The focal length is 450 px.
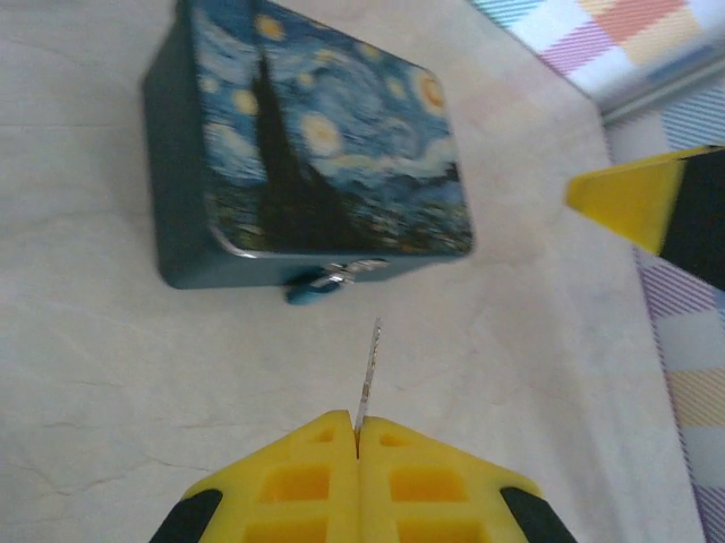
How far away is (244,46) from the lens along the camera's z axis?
0.642 feet

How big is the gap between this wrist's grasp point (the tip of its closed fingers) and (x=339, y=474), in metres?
0.026

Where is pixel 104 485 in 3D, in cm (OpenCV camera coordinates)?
(-10.7, 9.1, 18.7)

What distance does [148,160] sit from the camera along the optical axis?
233 millimetres

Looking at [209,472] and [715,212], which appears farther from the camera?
[209,472]

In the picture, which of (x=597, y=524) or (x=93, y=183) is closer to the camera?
(x=93, y=183)

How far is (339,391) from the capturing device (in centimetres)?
27.7

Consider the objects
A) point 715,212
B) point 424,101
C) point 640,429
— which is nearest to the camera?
point 715,212

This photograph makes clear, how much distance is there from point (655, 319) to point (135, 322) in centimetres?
82.2

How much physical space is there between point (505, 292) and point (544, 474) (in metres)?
0.169

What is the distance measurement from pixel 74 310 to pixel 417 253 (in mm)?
166

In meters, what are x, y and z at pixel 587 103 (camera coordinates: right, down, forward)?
(0.398, -0.292, 0.758)

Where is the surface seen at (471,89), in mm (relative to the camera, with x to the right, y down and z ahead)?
(128, -203, 491)

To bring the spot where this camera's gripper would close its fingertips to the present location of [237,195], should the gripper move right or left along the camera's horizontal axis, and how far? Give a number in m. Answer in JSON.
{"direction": "left", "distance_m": 0.048}

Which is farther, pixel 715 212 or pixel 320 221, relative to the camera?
pixel 320 221

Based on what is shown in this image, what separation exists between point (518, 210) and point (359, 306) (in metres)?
0.273

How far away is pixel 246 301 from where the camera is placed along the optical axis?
0.251 meters

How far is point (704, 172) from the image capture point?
15.2 centimetres

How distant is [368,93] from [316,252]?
0.350ft

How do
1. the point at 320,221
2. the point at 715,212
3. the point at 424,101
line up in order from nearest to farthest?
the point at 715,212 < the point at 320,221 < the point at 424,101

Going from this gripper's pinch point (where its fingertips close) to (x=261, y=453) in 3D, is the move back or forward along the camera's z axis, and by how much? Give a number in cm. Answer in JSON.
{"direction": "back", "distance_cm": 1.9}

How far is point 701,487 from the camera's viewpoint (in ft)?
2.243

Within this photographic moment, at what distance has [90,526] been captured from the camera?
0.591 ft

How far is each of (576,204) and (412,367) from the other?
175mm

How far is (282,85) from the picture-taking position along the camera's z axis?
205 millimetres

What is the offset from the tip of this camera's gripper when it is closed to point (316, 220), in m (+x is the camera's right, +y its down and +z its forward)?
(-0.018, -0.059, 0.106)

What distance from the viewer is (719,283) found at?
156mm
